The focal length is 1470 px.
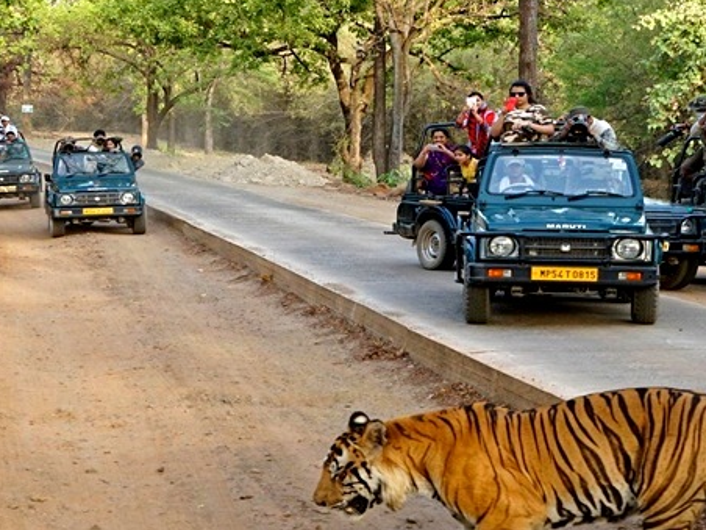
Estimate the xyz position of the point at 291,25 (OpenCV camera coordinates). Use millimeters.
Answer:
(-1921, -7467, 46099)

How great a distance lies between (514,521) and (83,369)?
8.03m

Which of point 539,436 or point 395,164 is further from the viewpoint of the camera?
point 395,164

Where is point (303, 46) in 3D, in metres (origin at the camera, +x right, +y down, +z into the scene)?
(-1.58, -7.06, 47.58)

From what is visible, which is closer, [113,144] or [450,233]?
[450,233]

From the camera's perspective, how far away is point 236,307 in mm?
17604

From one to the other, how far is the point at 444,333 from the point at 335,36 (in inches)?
1407

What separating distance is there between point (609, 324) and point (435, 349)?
98.2 inches

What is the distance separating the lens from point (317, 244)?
76.6 feet

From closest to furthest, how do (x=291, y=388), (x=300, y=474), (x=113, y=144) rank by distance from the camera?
(x=300, y=474), (x=291, y=388), (x=113, y=144)

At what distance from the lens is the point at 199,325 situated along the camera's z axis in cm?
1598

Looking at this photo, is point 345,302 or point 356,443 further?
point 345,302

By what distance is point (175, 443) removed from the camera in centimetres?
1012

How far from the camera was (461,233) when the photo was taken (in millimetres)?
14084

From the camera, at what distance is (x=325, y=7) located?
153 feet

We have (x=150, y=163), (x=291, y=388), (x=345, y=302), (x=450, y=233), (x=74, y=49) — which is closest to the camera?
(x=291, y=388)

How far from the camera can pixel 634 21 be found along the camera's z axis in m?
38.5

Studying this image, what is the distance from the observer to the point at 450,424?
6.03 m

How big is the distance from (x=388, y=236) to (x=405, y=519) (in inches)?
693

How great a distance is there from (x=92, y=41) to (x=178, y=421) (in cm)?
6355

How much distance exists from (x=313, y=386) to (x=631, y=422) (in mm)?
6436

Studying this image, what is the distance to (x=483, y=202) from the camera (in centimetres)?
1421

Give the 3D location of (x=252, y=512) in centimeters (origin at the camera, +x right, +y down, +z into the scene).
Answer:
(-56, 137, 821)
